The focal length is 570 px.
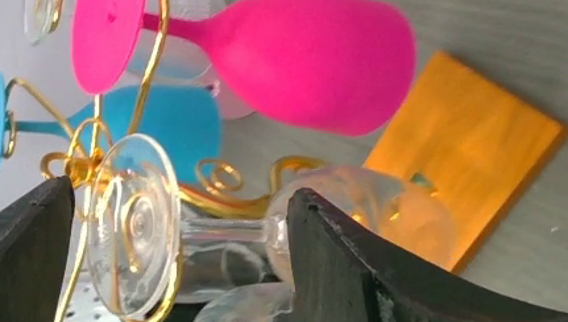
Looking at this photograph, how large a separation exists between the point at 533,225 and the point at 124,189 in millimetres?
340

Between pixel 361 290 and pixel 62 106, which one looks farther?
pixel 62 106

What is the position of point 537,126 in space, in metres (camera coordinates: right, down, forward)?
(0.178, -0.026, 0.442)

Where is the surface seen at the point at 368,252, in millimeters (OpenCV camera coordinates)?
(13, 15, 98)

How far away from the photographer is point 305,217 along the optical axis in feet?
0.407

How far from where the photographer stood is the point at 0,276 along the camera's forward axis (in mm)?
85

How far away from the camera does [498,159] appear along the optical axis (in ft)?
1.503

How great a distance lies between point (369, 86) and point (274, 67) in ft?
0.182

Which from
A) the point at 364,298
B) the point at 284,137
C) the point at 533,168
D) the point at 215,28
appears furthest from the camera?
the point at 284,137

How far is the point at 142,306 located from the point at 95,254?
0.040 meters

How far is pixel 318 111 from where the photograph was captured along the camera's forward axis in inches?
12.03

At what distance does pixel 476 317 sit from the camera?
0.223 feet

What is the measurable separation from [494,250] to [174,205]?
33.9cm

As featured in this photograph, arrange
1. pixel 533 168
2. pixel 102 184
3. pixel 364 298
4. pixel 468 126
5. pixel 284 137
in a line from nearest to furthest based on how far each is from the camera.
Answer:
pixel 364 298
pixel 102 184
pixel 533 168
pixel 468 126
pixel 284 137

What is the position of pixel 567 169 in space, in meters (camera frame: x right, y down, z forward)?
(0.199, 0.005, 0.445)

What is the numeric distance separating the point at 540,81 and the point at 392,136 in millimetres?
124

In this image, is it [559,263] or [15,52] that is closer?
[559,263]

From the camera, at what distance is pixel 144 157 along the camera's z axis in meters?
0.222

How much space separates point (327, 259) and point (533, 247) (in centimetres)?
39.5

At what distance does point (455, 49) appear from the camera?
20.03 inches

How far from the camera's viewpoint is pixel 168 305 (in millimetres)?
210

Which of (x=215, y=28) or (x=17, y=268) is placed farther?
(x=215, y=28)

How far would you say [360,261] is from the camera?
93mm
